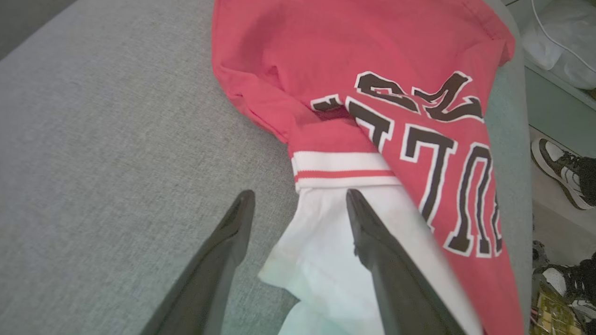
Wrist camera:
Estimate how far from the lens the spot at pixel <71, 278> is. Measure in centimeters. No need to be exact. 11 cm.
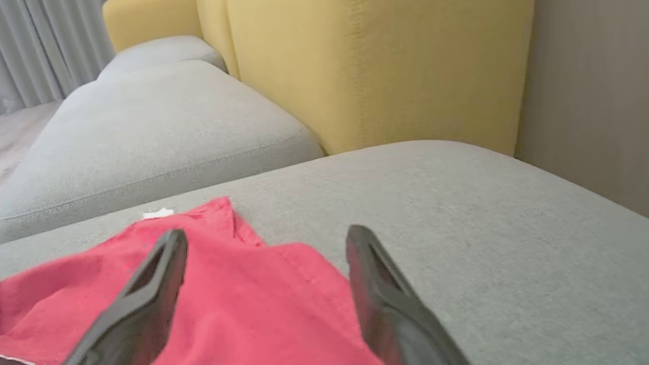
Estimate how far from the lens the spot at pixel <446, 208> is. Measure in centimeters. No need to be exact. 34 cm.
